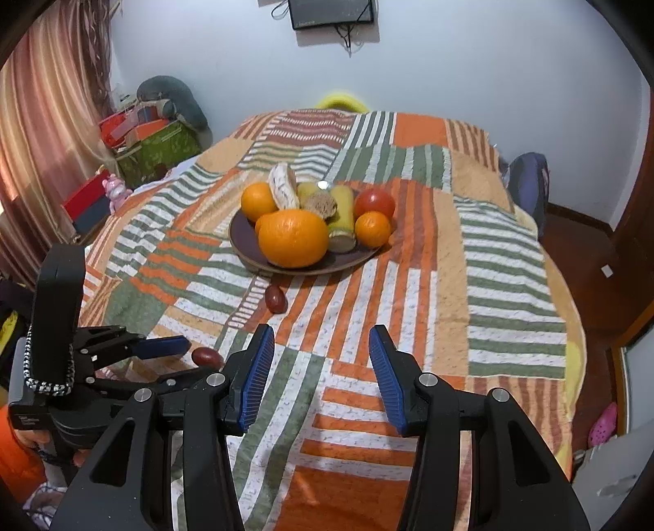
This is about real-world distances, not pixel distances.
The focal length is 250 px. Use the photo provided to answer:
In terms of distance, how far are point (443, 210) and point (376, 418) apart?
273 mm

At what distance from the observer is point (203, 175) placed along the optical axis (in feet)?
1.484

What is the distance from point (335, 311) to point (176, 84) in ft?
5.547

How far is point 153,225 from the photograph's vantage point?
14.04 inches

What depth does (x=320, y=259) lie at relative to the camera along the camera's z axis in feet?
0.866

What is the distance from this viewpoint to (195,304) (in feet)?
0.818

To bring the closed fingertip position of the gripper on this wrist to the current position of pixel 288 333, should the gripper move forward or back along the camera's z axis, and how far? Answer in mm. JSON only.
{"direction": "forward", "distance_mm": 90}

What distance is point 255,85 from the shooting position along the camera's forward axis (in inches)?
44.32

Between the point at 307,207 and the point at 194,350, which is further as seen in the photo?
the point at 307,207

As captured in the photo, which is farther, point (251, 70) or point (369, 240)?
point (251, 70)

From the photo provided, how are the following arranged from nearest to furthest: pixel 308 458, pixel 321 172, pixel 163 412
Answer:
1. pixel 163 412
2. pixel 308 458
3. pixel 321 172

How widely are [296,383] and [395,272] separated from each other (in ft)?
0.476

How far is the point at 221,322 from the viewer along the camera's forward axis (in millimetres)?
231

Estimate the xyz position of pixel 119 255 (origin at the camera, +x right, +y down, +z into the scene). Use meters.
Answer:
(-0.339, -0.026, 0.329)

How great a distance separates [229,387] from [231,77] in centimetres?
163.1

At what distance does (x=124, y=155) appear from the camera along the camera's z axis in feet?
3.683

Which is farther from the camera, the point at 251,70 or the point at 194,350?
the point at 251,70

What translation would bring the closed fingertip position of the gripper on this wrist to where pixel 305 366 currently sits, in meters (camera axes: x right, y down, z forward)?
(-0.013, 0.044, 0.072)

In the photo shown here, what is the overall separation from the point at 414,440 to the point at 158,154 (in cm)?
167.2

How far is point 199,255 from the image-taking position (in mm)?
303

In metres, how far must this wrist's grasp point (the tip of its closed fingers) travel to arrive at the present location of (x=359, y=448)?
0.094

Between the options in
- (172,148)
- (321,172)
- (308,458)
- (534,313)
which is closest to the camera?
(308,458)

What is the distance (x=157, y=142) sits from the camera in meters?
1.144

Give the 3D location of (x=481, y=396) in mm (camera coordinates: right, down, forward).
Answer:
(56, 43, 66)

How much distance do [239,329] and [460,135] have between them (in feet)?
1.780

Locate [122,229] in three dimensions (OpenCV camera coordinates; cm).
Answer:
(-35.2, -7.3, 34.5)

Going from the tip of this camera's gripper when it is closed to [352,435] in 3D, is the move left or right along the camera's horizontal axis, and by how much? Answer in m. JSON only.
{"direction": "right", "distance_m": 0.022}
